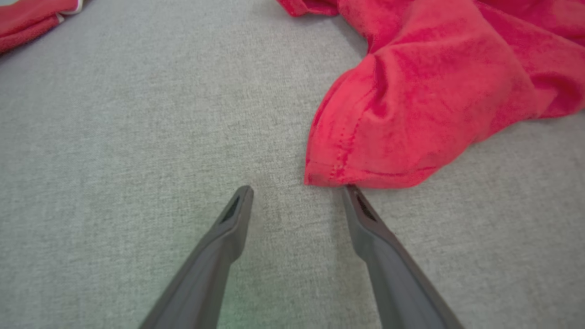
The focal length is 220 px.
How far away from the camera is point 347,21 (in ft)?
0.525

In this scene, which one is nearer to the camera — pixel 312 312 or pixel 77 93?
pixel 312 312

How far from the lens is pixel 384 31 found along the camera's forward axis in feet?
0.435

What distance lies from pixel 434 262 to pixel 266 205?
0.258 feet

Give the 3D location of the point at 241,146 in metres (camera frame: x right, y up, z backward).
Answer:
(-0.026, 0.006, -0.119)

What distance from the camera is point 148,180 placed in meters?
0.111

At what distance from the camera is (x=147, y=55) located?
0.524ft

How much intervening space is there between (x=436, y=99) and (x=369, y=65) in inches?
1.23

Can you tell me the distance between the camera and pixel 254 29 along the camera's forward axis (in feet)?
0.560

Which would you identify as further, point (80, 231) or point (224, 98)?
point (224, 98)

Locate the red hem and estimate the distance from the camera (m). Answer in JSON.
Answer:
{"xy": [347, 168], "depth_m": 0.094}

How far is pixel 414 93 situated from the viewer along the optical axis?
0.302 ft

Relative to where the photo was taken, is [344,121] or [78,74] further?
[78,74]

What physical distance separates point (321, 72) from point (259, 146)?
6.6cm

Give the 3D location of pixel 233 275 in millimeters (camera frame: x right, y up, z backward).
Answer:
(-24, -49, -93)

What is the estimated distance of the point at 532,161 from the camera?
117 mm

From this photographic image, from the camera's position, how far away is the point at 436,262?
9.7 cm

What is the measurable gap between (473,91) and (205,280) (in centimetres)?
12.5
